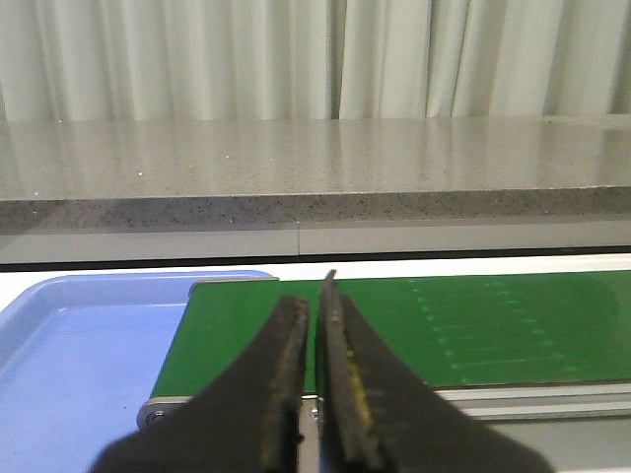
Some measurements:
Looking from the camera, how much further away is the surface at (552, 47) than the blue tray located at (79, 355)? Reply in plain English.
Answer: The camera's distance to the surface at (552, 47) is greater than its distance to the blue tray located at (79, 355) by 71.2 cm.
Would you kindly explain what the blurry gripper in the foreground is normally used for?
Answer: It is normally used for grasping and moving objects.
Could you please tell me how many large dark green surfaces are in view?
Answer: Just one
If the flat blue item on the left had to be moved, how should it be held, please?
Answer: Keep it level, supporting its edges
